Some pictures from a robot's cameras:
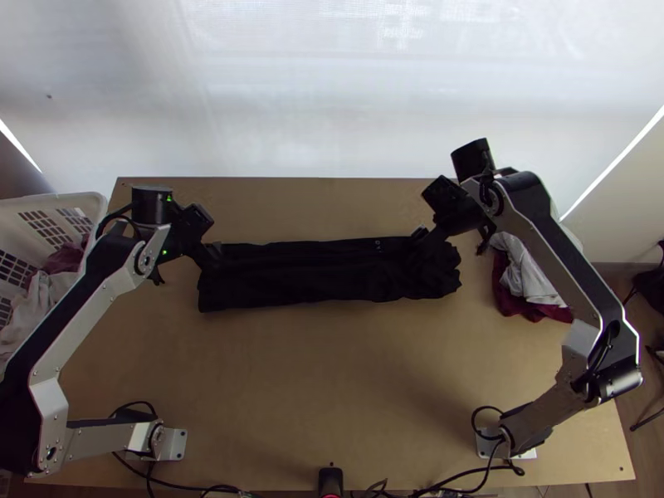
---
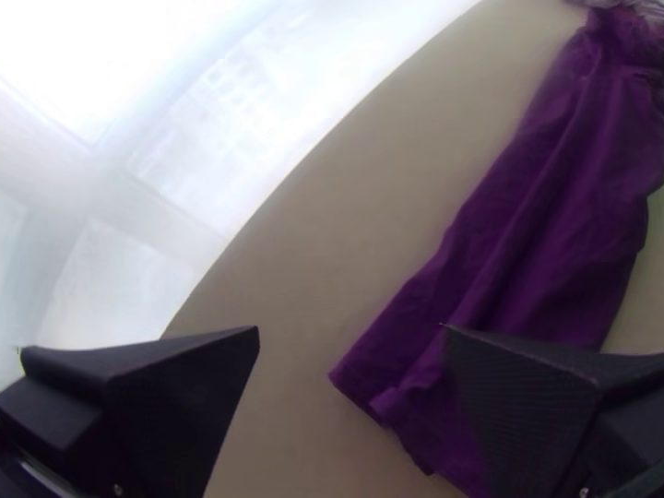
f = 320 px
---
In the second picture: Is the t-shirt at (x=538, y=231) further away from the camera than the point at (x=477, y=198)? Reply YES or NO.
NO
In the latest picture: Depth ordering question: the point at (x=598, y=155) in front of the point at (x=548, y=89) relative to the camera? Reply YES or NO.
YES
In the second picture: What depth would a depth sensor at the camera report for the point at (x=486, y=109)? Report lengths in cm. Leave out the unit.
32
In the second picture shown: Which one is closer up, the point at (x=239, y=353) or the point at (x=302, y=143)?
point at (x=239, y=353)
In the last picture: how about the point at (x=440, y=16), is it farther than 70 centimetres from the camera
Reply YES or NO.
NO
